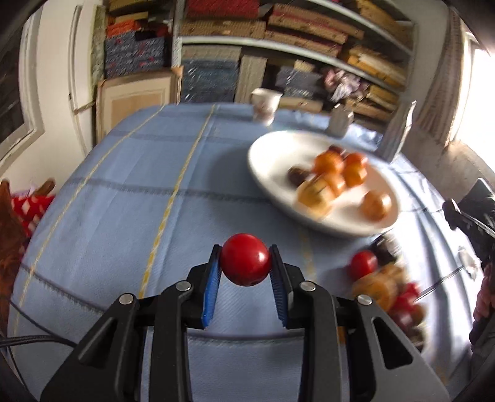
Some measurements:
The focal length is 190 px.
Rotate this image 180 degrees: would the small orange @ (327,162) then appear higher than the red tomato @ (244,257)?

no

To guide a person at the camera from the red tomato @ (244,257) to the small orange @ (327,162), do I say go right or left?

right

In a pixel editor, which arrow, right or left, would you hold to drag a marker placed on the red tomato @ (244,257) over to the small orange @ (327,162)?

right

